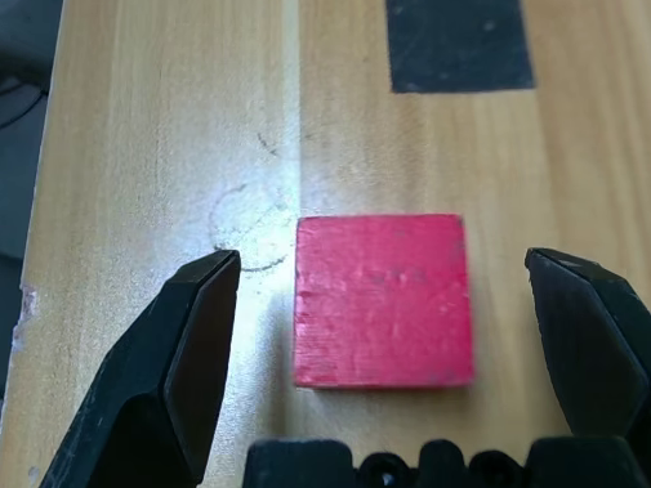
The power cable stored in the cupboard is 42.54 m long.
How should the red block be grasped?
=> Line the jaws up with its left and right sides and squeeze gently.
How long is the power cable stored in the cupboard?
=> The power cable in the cupboard is 42.54 m long.
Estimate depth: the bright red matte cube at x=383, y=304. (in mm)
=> About 113 mm
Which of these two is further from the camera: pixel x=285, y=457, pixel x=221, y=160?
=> Pixel x=221, y=160
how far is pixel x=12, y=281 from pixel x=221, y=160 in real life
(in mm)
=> About 246 mm
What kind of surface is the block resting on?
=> It is resting on a light-coloured wooden surface with some scuffs and marks.
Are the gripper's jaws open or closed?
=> Open
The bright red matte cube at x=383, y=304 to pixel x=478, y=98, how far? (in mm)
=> About 97 mm
